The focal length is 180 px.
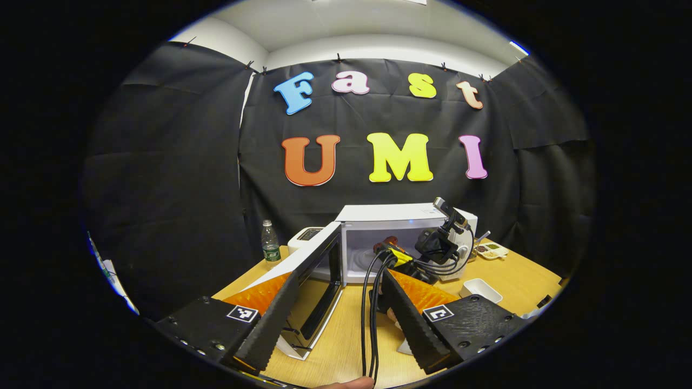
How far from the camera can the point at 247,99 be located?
0.791m

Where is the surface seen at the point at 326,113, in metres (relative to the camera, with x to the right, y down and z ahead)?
(-0.093, -0.512, 0.834)

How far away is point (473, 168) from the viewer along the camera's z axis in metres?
0.747

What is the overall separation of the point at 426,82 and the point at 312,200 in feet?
3.574

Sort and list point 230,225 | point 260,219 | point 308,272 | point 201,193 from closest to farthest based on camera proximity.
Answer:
point 308,272 → point 201,193 → point 230,225 → point 260,219

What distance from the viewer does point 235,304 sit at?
6.8cm

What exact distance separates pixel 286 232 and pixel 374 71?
121.2cm

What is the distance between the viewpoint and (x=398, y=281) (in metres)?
0.117

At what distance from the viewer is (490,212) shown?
752 millimetres

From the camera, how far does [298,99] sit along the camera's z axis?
0.826m

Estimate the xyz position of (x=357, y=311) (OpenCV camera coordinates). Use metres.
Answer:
(0.032, 0.322, 0.337)

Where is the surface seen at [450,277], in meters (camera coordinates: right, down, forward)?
(0.322, 0.278, 0.394)

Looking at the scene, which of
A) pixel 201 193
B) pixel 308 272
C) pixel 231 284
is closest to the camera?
pixel 308 272

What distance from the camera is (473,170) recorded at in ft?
2.450

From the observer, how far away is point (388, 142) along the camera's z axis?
83.0 cm

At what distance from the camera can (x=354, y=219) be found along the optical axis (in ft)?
1.411

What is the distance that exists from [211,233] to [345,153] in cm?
80.3

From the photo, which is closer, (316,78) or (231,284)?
(231,284)

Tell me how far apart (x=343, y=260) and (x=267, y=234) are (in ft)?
0.863

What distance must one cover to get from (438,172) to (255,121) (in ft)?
3.467

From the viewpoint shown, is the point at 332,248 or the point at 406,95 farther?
the point at 406,95

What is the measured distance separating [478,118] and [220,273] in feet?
5.861

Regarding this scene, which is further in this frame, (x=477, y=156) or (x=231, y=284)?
(x=477, y=156)
